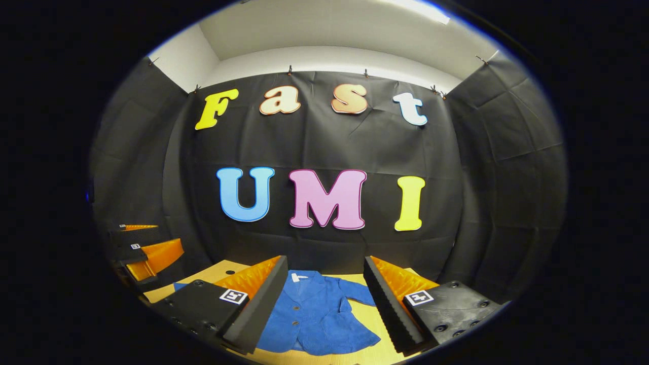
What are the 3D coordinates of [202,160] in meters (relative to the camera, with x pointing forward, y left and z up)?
(0.728, 0.710, 0.172)

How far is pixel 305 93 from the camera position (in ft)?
2.61

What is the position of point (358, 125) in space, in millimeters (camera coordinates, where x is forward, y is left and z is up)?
(788, -173, 366)

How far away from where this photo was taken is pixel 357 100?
81.5 cm

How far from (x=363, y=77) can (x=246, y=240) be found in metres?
1.35

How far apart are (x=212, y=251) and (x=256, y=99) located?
42.88 inches

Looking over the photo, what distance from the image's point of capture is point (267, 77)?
80.9cm

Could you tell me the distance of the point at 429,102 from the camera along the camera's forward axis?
0.84 m

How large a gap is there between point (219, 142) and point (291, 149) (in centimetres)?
44.1

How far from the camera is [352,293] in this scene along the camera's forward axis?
53.9 cm

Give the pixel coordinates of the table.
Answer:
(367,317)

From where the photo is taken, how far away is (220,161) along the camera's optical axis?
73.6 cm

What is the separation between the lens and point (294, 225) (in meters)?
0.73

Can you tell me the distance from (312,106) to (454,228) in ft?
3.85

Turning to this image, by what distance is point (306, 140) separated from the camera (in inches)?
29.96
